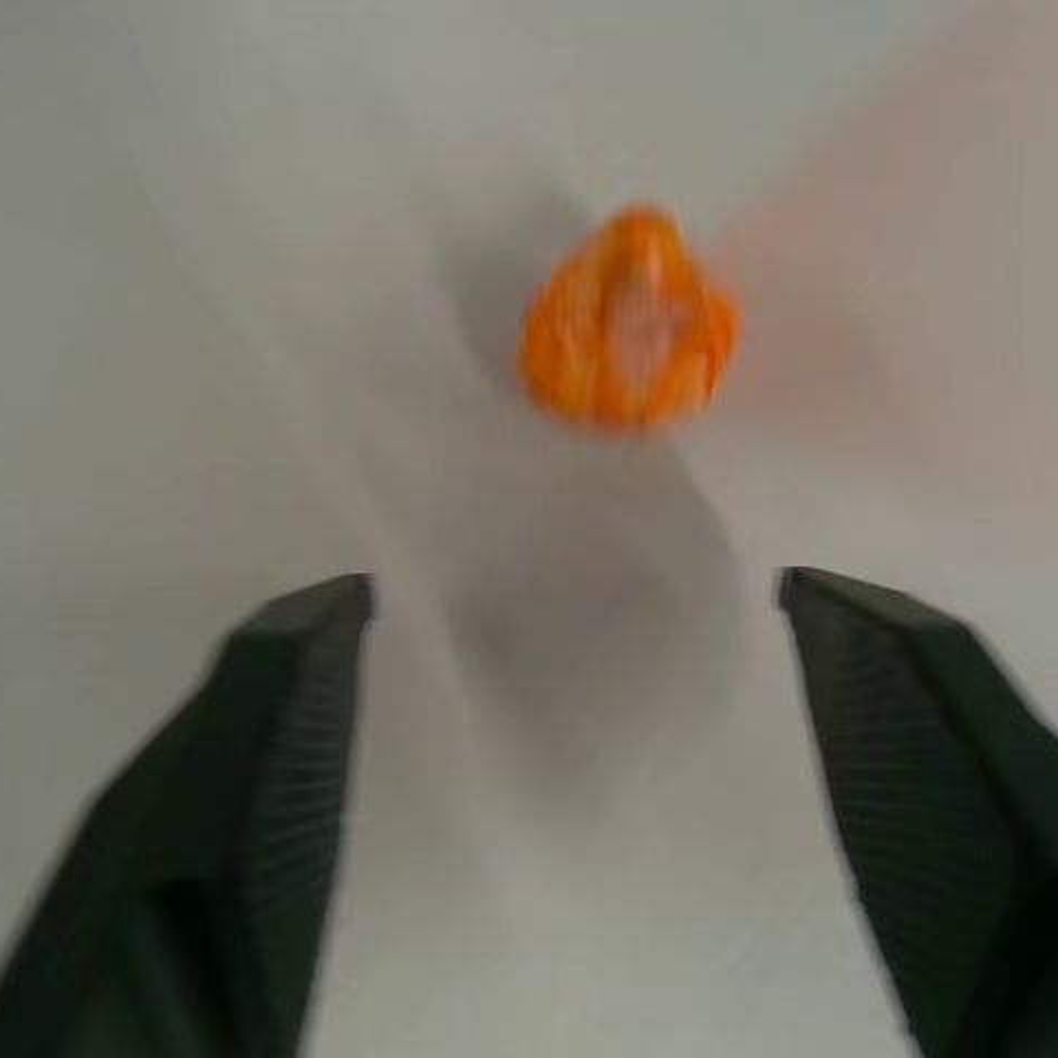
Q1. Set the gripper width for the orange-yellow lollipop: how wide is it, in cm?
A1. 2.8

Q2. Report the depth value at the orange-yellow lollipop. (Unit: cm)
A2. 11.1

